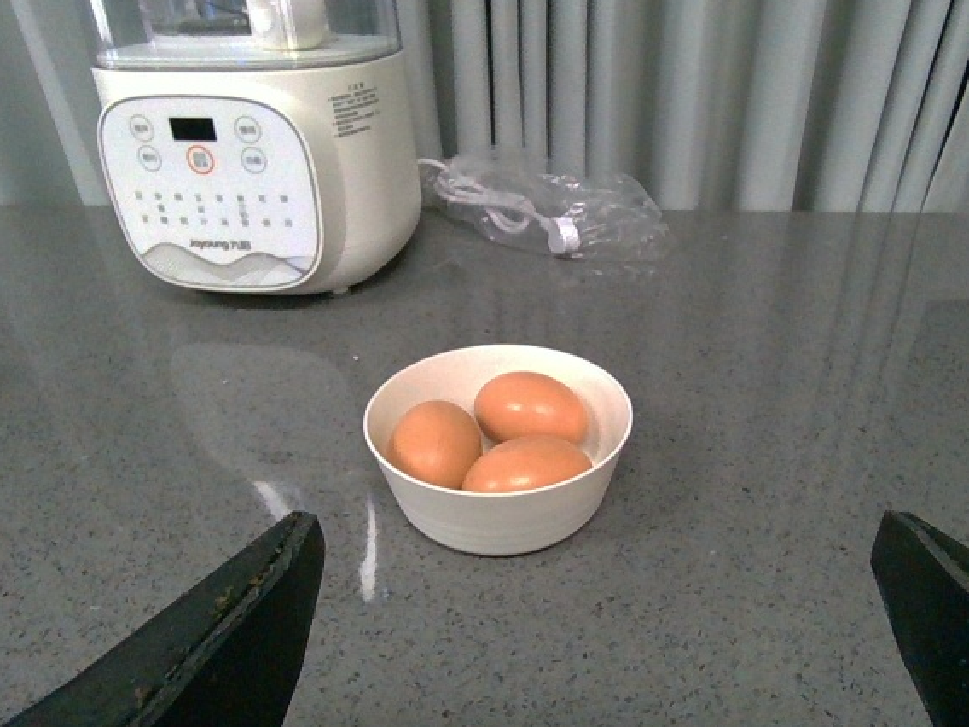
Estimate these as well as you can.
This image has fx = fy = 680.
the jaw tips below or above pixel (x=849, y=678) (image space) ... Above
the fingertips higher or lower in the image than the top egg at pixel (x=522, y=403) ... Lower
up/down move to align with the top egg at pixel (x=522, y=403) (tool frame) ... 10.2cm down
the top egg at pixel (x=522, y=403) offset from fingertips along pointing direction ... 19.8cm
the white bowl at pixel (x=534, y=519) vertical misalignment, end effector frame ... 11.3cm down
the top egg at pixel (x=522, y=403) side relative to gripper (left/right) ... Left
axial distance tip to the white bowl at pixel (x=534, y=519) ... 13.0cm
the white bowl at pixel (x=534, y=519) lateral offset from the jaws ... 0.7cm to the left
